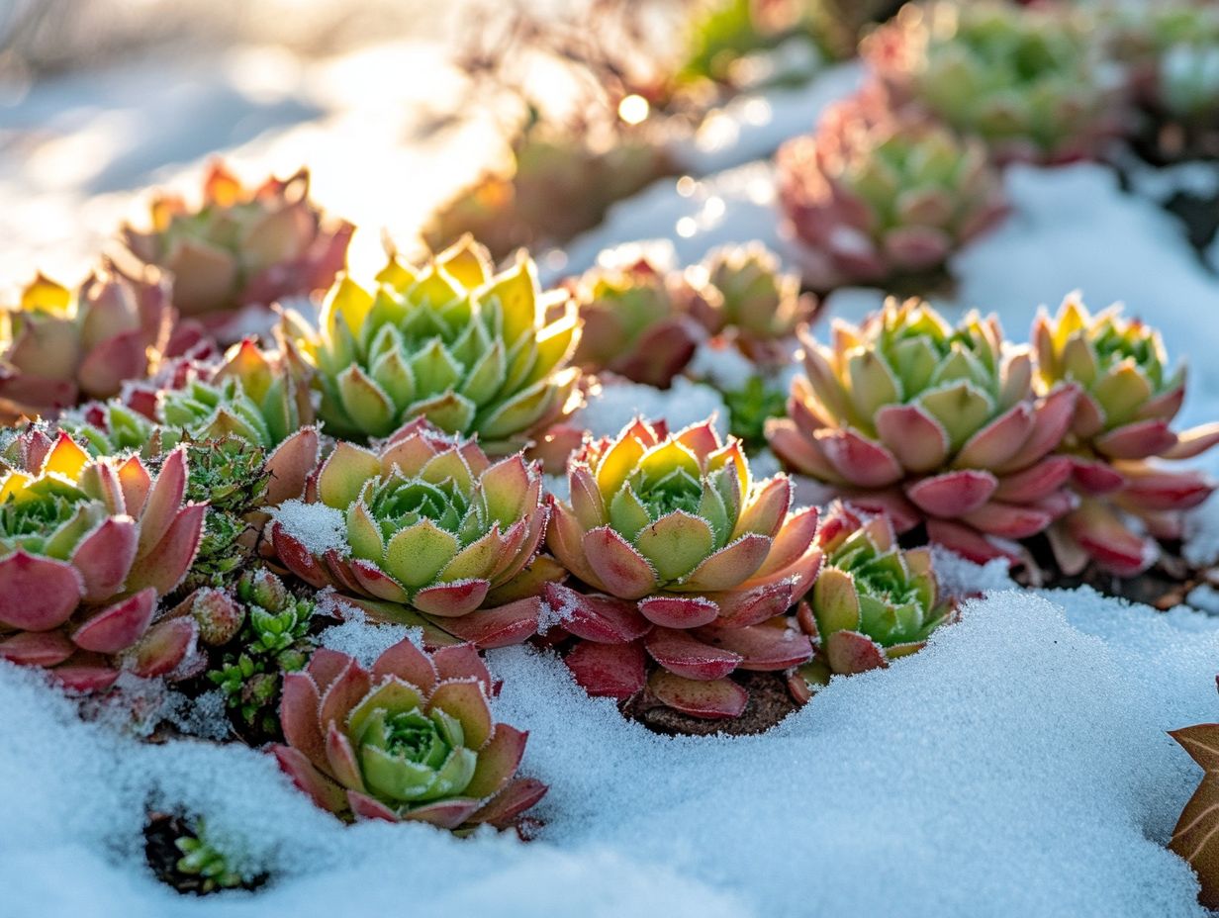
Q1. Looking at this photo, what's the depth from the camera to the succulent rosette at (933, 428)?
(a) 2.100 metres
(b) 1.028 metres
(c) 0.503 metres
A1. c

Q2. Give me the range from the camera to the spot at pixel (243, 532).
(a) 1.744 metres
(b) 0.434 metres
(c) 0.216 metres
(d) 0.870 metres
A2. b

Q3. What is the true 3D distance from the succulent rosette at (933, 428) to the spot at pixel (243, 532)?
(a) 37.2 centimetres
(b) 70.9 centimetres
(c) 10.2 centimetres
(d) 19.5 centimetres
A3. d

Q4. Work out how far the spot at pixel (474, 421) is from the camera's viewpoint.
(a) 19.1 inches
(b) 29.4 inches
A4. a

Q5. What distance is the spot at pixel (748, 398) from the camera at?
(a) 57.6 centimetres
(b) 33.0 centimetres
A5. a

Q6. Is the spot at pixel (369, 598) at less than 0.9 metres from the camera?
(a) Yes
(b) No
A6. a

